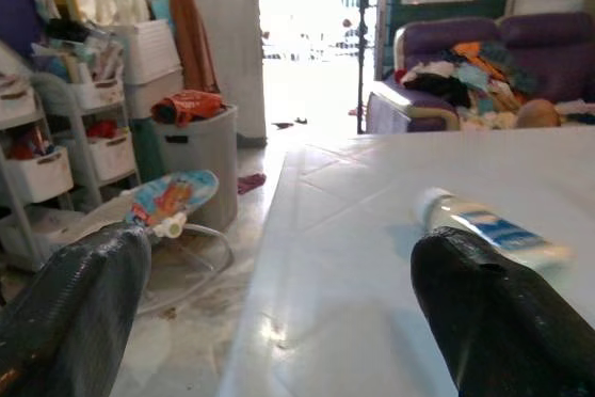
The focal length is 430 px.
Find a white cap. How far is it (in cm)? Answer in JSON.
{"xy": [425, 201], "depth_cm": 41.2}
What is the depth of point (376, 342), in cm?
29.7
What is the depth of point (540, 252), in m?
0.30
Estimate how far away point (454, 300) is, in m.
0.08
